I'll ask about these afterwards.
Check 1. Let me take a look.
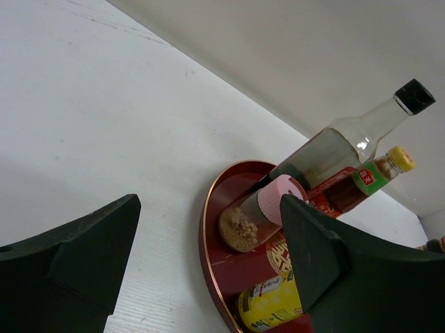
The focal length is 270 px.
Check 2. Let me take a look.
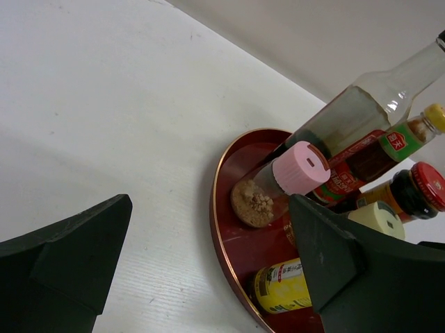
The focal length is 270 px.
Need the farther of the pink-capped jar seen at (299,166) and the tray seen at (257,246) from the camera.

The tray

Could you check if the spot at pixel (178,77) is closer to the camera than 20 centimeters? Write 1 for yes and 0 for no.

0

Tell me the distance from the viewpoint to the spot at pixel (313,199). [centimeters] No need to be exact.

39 centimeters

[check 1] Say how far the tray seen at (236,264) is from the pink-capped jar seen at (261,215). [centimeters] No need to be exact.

8 centimeters

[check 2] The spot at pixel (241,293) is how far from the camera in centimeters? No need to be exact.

25 centimeters

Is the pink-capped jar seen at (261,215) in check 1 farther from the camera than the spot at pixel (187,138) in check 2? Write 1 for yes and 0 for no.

0

